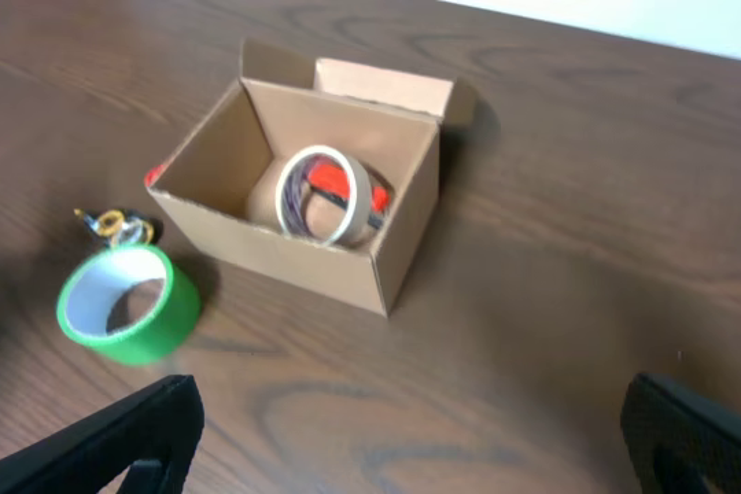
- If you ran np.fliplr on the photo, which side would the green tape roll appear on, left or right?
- right
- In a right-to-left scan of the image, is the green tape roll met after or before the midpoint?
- after
